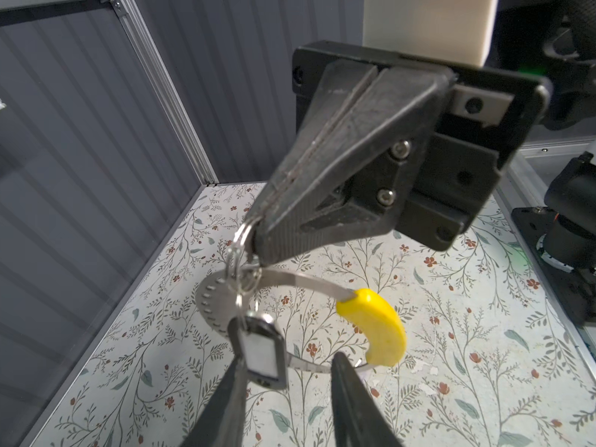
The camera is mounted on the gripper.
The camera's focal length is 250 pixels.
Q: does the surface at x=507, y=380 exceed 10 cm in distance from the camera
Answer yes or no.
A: yes
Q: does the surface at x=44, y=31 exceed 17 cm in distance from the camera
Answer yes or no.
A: yes
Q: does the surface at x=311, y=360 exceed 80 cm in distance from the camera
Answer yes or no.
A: no
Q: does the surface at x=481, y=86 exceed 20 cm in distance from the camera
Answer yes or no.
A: no
